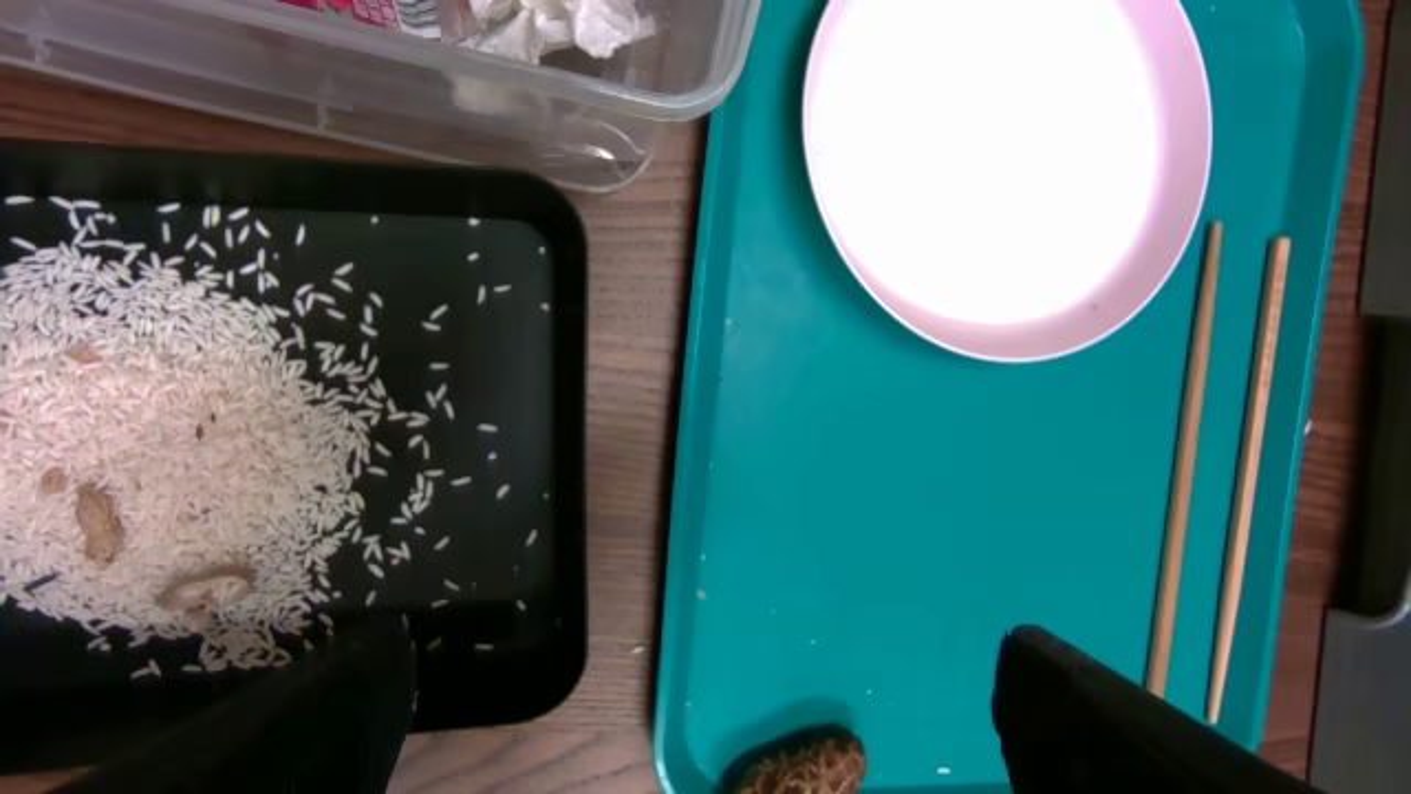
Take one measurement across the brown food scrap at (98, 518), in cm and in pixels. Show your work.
Actual size: about 2.8 cm
Endpoints: (91, 484), (109, 563)
Size in pixels = sqrt((109 - 91)^2 + (563 - 484)^2) = 81 px
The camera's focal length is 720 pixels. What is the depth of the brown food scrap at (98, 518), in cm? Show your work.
Depth = focal length * actual size / size in pixels = 720 * 2.8 / 81 = 24.9 cm
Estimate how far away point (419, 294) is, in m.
0.260
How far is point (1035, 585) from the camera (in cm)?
33.0
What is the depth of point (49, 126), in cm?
23.3
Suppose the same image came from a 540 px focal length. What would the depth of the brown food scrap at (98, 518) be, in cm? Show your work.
Depth = focal length * actual size / size in pixels = 540 * 2.8 / 81 = 18.7 cm
